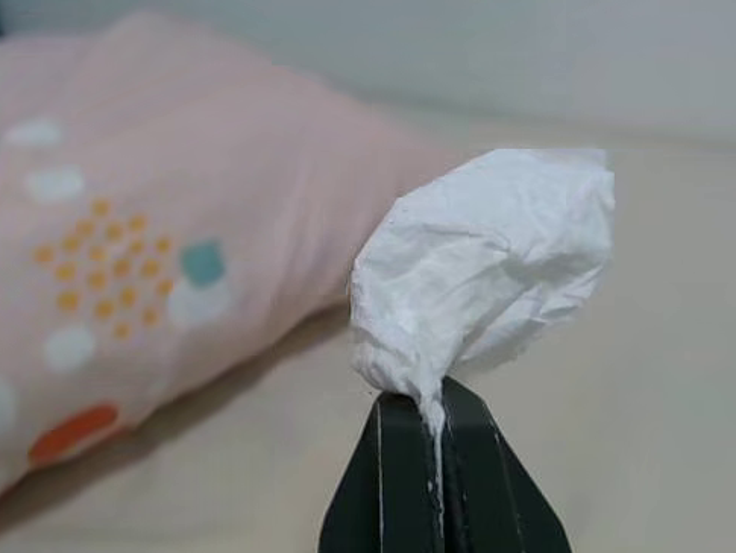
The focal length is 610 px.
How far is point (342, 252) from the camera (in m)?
0.36
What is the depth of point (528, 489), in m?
0.08
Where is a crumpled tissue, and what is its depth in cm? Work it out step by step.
Location: (484, 265)
Edge pixels: (416, 189), (542, 329)
Apparent size = √((542 − 416)² + (329 − 189)²) = 188 px
True size ≈ 3.7 cm
Depth = focal length × true size / apparent size = 610 × 3.7 / 188 = 12.0 cm
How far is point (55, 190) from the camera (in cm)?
27.4
